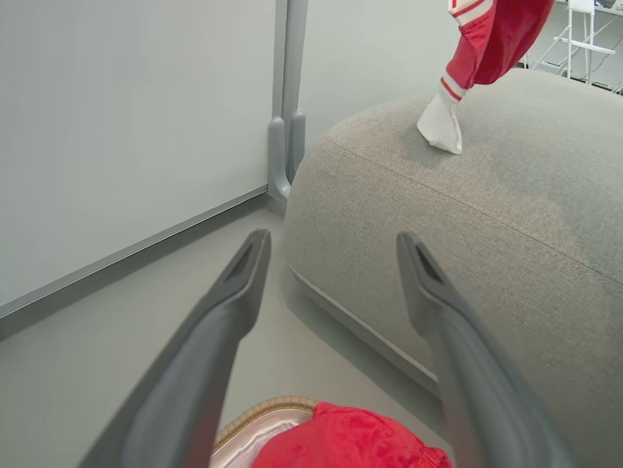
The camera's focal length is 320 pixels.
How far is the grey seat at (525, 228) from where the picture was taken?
It's about 29.1 cm away.
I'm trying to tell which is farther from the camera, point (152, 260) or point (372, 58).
Point (372, 58) is the more distant one.
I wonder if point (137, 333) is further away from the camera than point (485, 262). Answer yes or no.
Yes
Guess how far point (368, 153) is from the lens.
37.6 cm.
